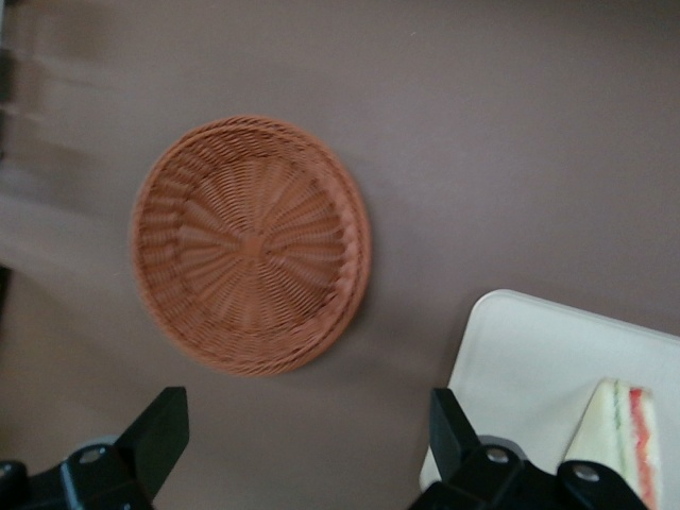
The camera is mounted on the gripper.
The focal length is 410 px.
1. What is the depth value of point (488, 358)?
About 46.5cm.
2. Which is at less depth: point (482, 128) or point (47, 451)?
Point (482, 128).
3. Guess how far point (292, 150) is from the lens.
About 46.3cm.
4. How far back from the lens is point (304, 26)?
About 48.5cm.
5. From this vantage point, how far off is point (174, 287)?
About 51.8cm.
